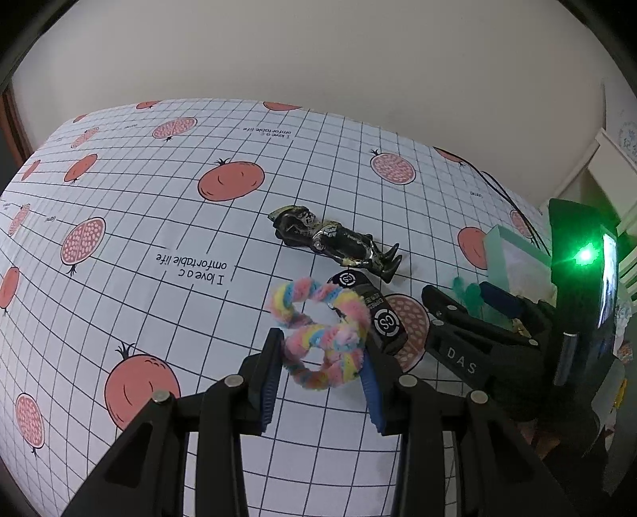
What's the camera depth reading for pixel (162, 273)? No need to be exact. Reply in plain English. Looking through the camera, pixel (162, 273) is about 0.17 metres away.
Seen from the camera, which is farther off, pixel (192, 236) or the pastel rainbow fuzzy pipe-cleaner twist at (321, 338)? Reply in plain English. Seen from the camera, of pixel (192, 236) and the pastel rainbow fuzzy pipe-cleaner twist at (321, 338) the further one is pixel (192, 236).
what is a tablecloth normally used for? it's used to cover and protect a table, or make it look nice.
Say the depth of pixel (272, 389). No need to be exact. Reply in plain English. Looking through the camera, pixel (272, 389) is about 0.08 metres away.
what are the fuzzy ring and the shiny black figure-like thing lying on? a white grid-patterned cloth
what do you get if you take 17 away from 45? you get 28.
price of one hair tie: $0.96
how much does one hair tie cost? one hair tie costs $0.96.
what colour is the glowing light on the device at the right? the glowing light is green.
